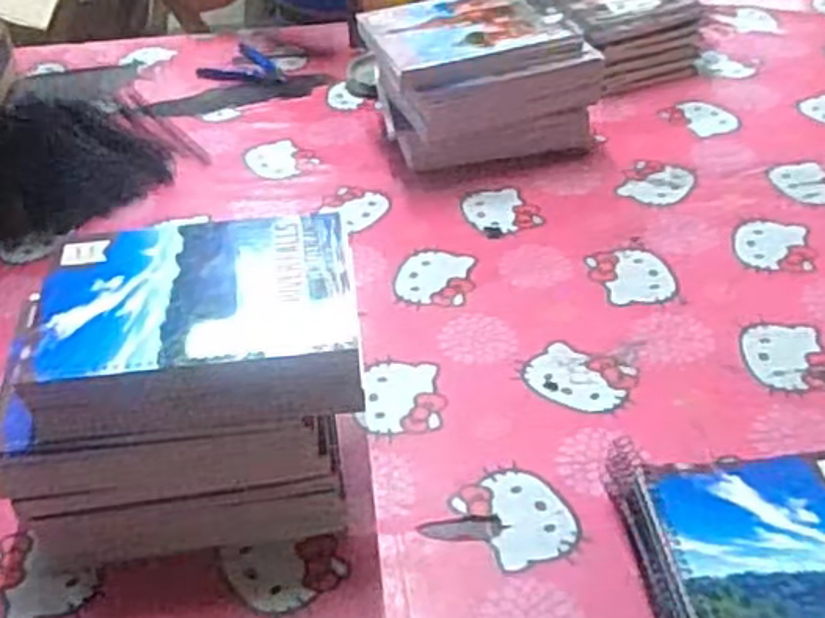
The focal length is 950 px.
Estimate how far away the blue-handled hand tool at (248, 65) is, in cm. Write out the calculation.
Edges: (198, 68), (288, 76)
Real size parallel to the image plane ≈ 11.5 cm
Size in the image = √((288 - 198)² + (76 - 68)²) = 90 px
Distance from the camera = focal length · real size / size in the image = 950 · 11.5 / 90 = 121.4 cm
